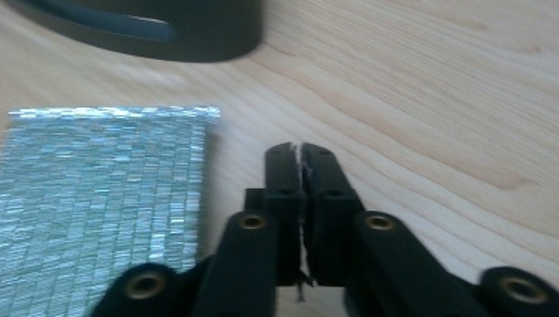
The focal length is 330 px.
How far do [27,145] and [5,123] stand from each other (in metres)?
0.030

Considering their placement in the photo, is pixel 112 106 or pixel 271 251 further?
pixel 112 106

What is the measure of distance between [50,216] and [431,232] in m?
0.159

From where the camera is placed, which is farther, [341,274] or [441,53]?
[441,53]

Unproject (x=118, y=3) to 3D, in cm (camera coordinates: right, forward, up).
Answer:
(-7.5, 14.7, 7.3)

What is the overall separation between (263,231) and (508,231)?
0.436 ft

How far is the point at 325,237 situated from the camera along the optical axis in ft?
0.257

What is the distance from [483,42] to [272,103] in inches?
5.58

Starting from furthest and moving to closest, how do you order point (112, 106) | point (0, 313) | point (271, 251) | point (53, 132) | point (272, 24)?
point (272, 24)
point (112, 106)
point (53, 132)
point (0, 313)
point (271, 251)

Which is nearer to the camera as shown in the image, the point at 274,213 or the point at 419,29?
the point at 274,213

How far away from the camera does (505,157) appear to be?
167 millimetres

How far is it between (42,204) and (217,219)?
70 mm

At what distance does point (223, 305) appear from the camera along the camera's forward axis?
50mm

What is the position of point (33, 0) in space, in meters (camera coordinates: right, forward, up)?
(-0.139, 0.175, 0.089)

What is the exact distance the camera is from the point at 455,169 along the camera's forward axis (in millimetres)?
161

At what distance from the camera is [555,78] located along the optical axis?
0.644ft

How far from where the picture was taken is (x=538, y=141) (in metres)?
0.174

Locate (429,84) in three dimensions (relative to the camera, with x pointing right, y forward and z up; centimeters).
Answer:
(8.4, 18.6, 4.2)

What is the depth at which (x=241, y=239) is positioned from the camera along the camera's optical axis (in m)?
0.066

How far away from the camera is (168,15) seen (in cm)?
15.0

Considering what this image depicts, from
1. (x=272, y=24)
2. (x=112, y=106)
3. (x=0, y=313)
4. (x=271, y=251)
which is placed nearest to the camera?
(x=271, y=251)

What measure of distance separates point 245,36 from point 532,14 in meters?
0.196

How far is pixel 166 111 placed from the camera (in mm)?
149
